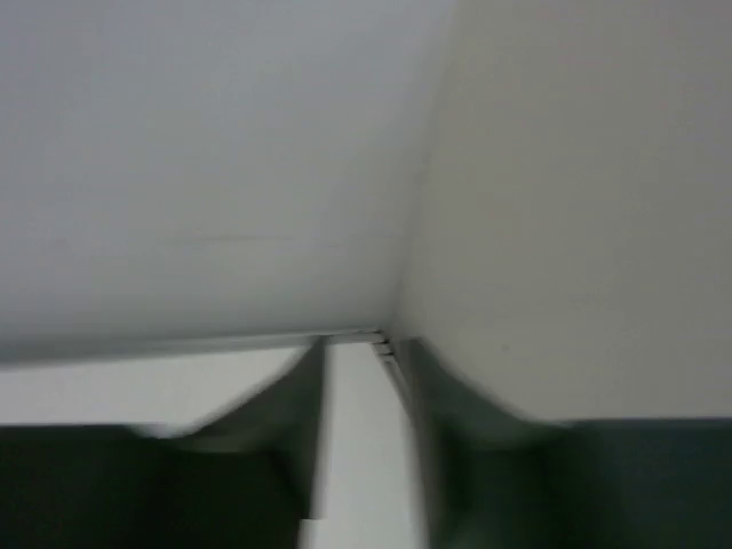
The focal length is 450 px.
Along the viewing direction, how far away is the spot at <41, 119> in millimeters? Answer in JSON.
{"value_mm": 497}
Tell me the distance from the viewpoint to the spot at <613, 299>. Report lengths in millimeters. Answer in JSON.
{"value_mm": 392}
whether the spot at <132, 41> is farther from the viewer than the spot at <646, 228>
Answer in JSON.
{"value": true}
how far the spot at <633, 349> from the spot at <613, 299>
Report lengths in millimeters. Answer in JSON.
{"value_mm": 45}
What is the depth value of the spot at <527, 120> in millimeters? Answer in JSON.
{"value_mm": 480}
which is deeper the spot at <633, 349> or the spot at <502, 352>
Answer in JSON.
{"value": "spot at <502, 352>"}
